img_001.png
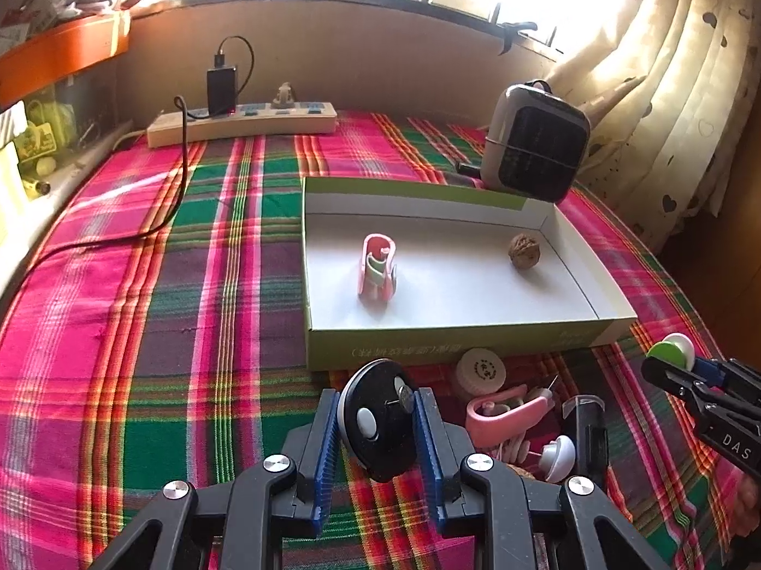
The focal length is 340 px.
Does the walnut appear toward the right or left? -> Right
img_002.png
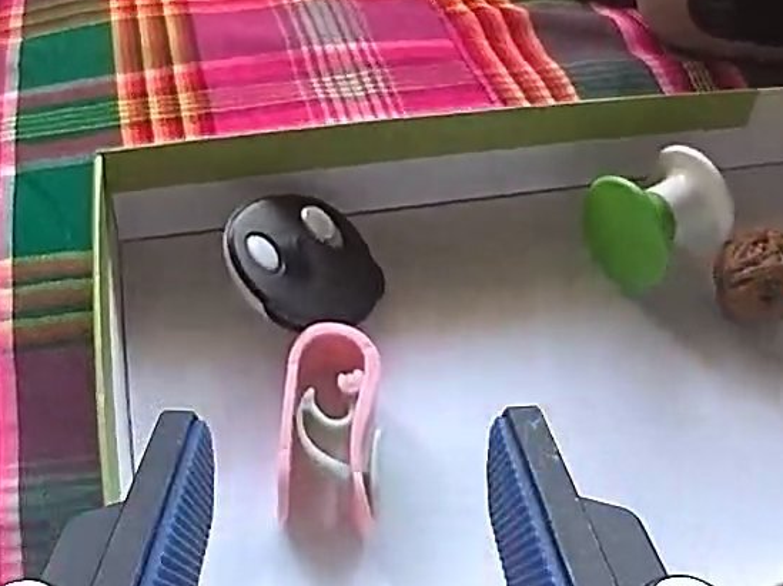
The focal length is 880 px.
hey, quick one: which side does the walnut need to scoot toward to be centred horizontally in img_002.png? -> Left
